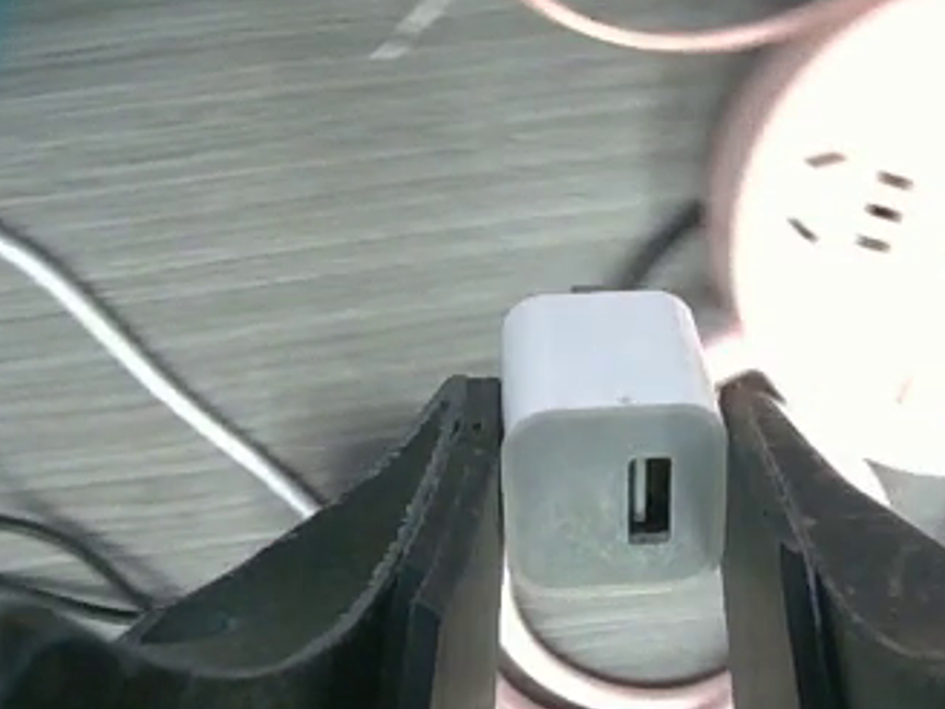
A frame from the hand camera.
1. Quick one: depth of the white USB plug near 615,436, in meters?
0.129 meters
